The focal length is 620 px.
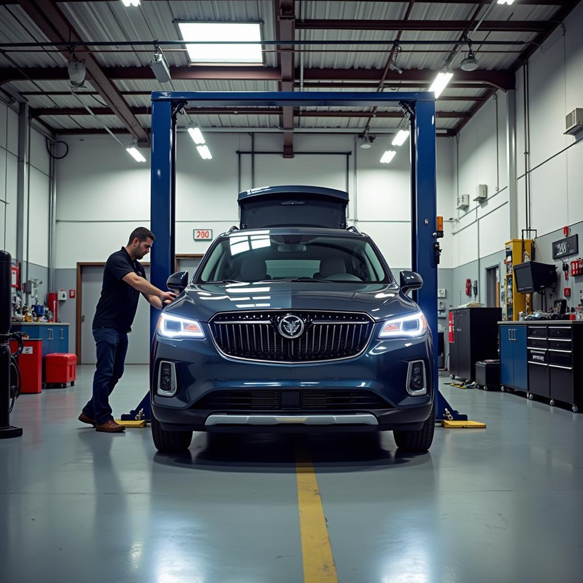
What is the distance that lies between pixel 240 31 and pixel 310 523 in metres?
9.62

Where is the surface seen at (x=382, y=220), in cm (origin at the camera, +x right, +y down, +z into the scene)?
(234, -184, 1594)

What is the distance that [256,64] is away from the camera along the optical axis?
1187cm

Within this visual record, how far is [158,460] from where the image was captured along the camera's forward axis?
4.01 metres

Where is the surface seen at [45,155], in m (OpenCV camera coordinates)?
(-6.25, -3.46, 15.72)

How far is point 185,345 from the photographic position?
144 inches

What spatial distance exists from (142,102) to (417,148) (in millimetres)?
10061

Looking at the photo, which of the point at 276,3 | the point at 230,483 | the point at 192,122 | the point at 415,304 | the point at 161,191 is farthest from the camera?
the point at 192,122

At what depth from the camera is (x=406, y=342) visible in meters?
3.68

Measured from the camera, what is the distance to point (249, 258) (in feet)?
15.6

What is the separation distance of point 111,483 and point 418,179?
3784 millimetres

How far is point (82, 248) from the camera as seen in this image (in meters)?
16.1

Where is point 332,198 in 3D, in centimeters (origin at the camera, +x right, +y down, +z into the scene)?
(47, -106, 704)

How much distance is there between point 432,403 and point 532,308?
7.32 metres

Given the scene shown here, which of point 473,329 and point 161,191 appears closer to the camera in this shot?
point 161,191

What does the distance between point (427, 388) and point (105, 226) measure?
45.4 feet

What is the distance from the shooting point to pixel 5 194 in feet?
43.5

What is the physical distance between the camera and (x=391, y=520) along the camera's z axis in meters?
2.71

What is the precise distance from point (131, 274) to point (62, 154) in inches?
494

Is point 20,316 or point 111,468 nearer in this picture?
point 111,468

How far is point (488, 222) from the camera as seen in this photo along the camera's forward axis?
13.2 meters

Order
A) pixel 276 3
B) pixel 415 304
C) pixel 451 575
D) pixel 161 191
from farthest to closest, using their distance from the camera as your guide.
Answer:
pixel 276 3 > pixel 161 191 > pixel 415 304 > pixel 451 575

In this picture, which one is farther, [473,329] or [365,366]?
[473,329]
